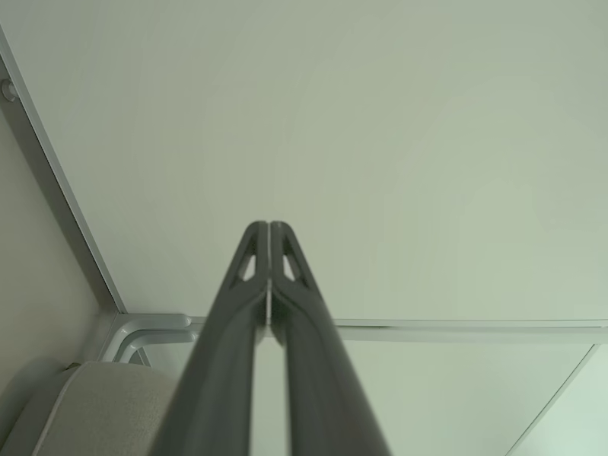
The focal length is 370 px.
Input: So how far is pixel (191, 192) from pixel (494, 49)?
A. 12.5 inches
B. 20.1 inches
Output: B
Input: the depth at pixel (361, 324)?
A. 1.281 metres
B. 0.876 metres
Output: B
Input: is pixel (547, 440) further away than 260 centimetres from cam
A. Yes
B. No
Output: B
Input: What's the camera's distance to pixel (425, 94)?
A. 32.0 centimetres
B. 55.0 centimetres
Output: B
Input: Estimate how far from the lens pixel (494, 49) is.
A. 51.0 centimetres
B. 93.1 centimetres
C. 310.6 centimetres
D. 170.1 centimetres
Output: A
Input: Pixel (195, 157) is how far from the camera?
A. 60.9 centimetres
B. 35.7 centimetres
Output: A
